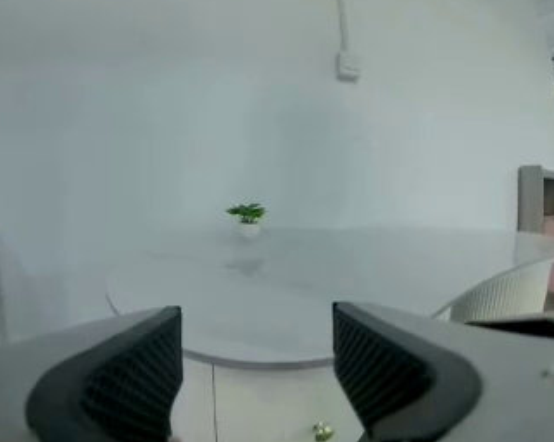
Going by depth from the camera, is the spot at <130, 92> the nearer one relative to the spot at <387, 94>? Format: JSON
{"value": true}

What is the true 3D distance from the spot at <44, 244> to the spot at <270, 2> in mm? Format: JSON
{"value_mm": 1123}

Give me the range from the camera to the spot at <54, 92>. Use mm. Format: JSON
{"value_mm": 585}

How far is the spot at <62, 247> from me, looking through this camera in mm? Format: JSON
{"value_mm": 664}

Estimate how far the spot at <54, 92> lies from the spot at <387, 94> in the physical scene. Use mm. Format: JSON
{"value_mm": 1170}

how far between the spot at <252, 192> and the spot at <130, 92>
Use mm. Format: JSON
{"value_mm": 497}

